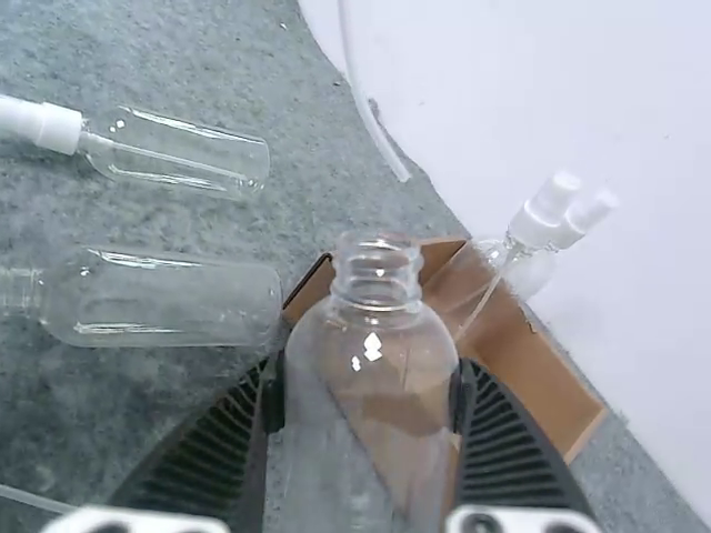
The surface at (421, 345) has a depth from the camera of 12cm.
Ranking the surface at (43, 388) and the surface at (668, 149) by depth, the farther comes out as the surface at (668, 149).
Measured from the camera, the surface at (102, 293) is 23cm away.
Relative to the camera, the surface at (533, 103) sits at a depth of 49cm.
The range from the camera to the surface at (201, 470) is 9cm.
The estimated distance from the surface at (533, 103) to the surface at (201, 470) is 49cm.
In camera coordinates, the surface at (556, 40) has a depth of 47cm.
